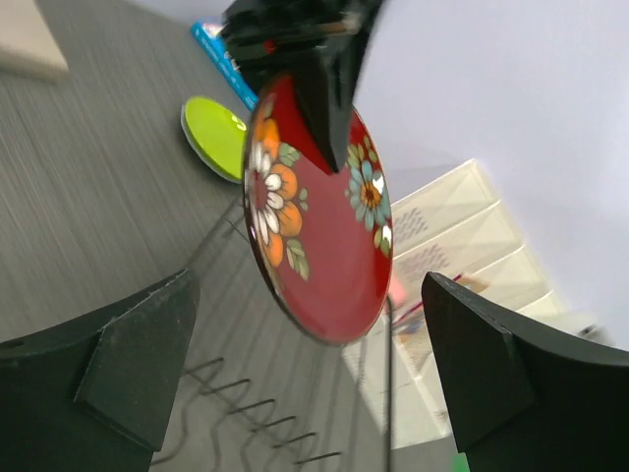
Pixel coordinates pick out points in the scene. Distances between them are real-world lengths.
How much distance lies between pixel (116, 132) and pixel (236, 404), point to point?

About 0.322 m.

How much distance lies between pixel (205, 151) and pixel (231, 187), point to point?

About 0.071 m.

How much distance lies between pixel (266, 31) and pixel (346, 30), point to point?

About 0.039 m.

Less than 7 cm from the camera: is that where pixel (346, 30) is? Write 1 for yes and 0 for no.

0

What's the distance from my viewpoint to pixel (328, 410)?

Maybe 0.488 m.

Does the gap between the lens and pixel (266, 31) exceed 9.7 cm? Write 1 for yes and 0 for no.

1

